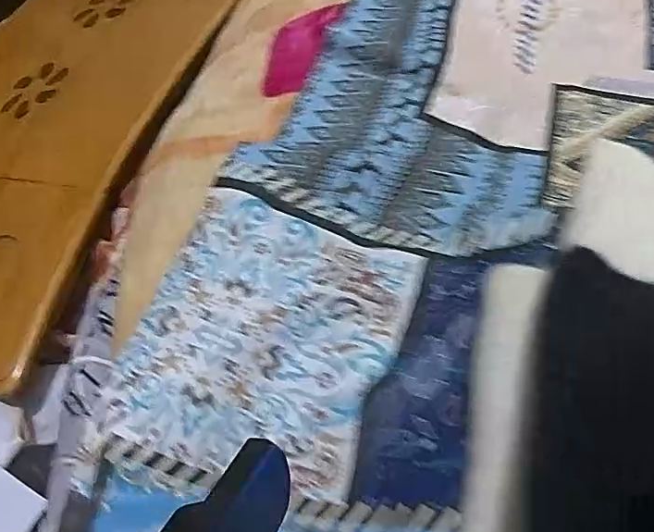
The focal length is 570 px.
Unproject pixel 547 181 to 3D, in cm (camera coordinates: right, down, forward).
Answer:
(14.0, -5.6, 34.3)

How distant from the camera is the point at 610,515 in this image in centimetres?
12.4

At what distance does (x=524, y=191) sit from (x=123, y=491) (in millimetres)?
281

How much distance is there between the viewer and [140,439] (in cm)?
23.2

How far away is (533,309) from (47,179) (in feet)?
1.286

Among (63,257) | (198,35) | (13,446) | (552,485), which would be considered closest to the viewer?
(552,485)

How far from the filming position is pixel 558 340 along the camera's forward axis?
0.168 m

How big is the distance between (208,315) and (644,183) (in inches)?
7.79

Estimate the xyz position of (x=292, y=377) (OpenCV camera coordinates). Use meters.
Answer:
(-0.016, 0.049, 0.253)

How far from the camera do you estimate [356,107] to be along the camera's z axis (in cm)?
38.0

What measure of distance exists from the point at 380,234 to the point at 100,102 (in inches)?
12.31

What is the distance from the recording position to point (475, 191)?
13.36 inches

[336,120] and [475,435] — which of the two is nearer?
[475,435]

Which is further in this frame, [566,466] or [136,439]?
[136,439]

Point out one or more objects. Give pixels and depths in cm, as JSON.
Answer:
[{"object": "wooden lap desk", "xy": [20, 149], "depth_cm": 44.9}, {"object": "patchwork bedspread", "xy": [307, 325], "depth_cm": 26.1}]

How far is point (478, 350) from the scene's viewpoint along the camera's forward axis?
20.0 centimetres

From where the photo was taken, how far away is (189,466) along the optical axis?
0.233 m

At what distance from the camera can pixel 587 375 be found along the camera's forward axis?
15.3 centimetres
